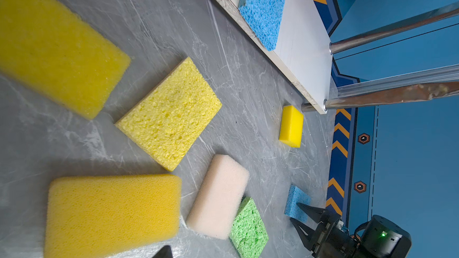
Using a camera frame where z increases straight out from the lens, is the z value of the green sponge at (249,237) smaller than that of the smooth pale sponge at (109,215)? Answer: no
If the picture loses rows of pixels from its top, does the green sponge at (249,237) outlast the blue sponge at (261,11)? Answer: yes
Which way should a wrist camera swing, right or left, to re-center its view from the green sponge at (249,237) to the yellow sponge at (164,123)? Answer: left
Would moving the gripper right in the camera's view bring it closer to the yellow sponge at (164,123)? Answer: no
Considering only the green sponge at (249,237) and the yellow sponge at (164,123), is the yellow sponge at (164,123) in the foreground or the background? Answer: the foreground
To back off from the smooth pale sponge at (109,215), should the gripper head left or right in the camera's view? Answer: right
